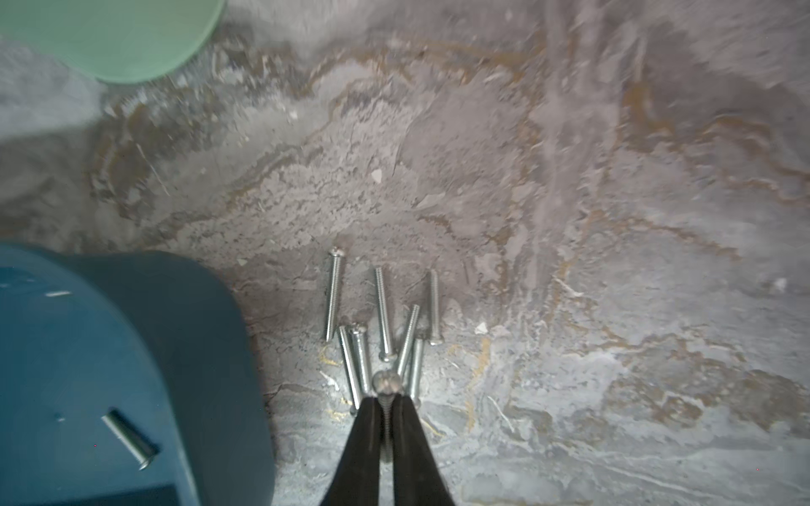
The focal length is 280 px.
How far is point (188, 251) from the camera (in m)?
0.139
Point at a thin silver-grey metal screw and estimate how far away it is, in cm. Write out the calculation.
Position in the image: (141, 450)
Edges: (111, 411), (150, 463)
Span in pixels = √((150 - 111)² + (463 - 411)²) = 65 px
Actual span ≈ 3.2 cm
Distance from the camera = focal length · actual span / span in pixels = 280 · 3.2 / 65 = 13.8 cm
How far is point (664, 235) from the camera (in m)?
0.135
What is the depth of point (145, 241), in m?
0.139
